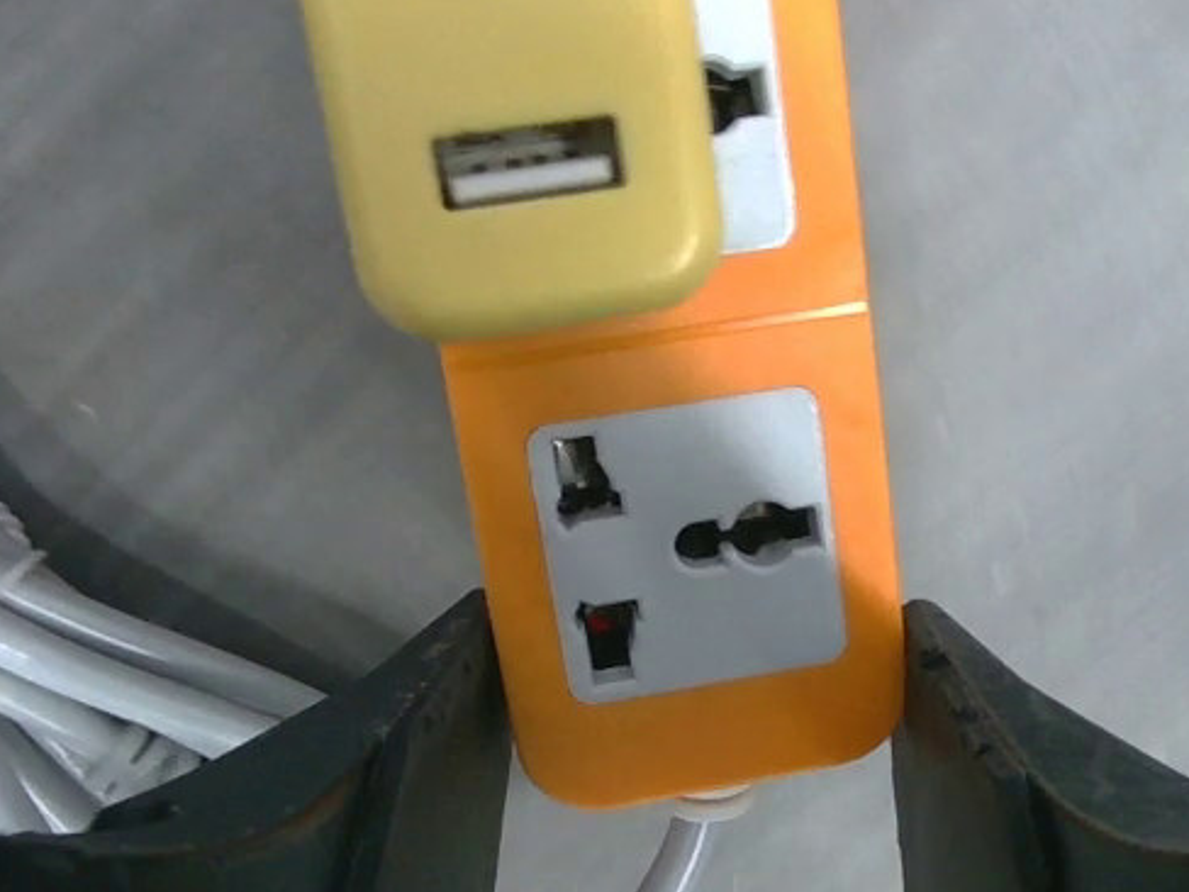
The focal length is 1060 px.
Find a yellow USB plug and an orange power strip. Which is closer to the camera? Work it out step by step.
Yellow USB plug: at (503, 32), depth ≈ 8.0 cm
Orange power strip: at (768, 330), depth ≈ 11.4 cm
Comparison: 8.0 < 11.4
Closer to the camera: yellow USB plug
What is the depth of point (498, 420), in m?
0.112
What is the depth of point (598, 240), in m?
0.086
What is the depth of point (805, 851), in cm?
19.5
